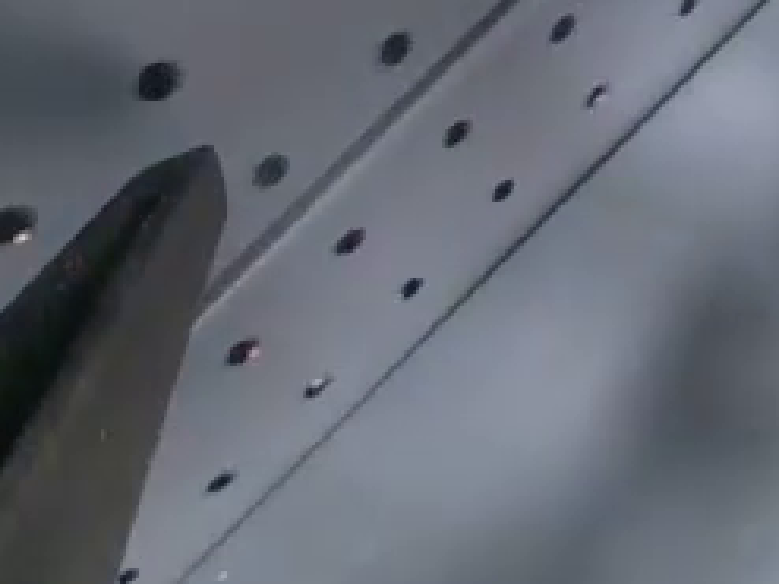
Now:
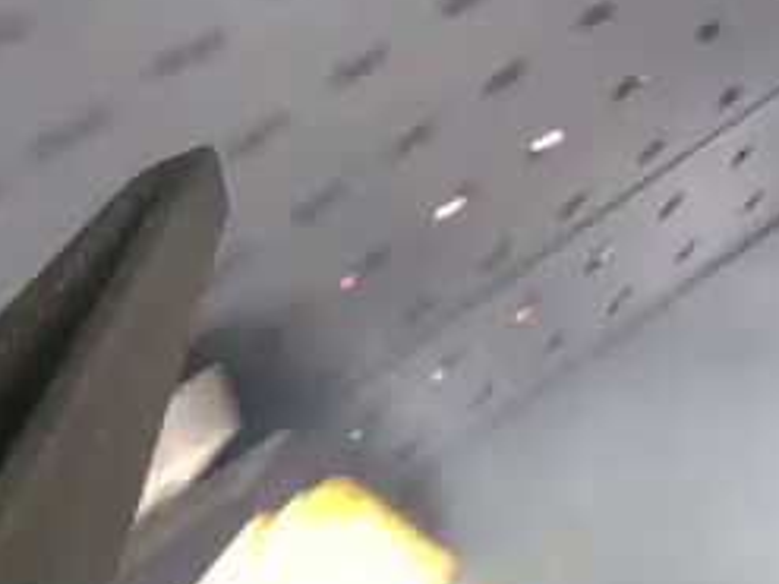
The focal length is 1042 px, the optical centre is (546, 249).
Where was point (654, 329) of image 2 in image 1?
[394, 404]
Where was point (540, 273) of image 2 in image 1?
hidden
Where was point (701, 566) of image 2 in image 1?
out of view
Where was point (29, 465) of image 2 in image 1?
on the gripper
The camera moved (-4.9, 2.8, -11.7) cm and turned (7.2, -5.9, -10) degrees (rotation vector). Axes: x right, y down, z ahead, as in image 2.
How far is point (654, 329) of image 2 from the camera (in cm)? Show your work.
Match in image 1: (394, 404)
Lens distortion: small
Corrected for the turn = (394, 404) rotated by (-7.2, 5.9, 10) degrees = (463, 518)
Disparity in x = 463 - 654 = -191 px
Pixels from centre = 463 - 546 = -83 px
Depth = (focal length · move right - pixels from centre · move ahead) / disparity = (1042 · (-4.9) - (-83) · (-11.7)) / (-191) = (-5105.8 - 971.1) / (-191) = -6076.9 / (-191) = 31.8 cm
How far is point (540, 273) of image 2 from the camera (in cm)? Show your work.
Match in image 1: hidden, so can't triangulate
Depth by eye ≈ 28.1 cm
